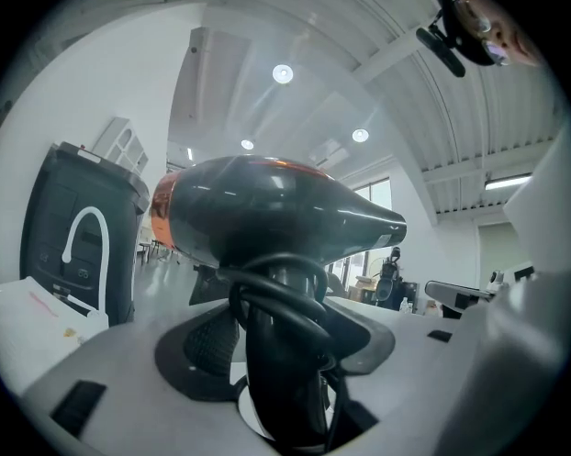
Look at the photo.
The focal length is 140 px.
Q: Let me know the depth of point (275, 260). Answer in metres.
A: 0.08 metres
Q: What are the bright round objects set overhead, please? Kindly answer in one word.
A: Lights
Q: What's the depth of point (342, 139) in this frame, in metres?
A: 4.42 metres
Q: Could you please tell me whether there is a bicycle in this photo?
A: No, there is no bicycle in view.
Q: Which object has the greater depth, point (363, 294) or point (398, 285)?
A: point (363, 294)
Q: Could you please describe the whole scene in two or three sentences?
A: A dark hair dryer with a copper-coloured rear end stands in the foreground on a pale surface, its black cord wrapped around the handle. Behind it is a bright indoor space with white walls, ceiling lights and a window, and a dark case-like object with a curved white tube stands on the left. Part of a person's face with glasses shows at the top right of the round, wide-angle view.
Q: Has the hair dryer located at (274, 211) got more than 0.048 metres of space between it and the camera?
A: yes
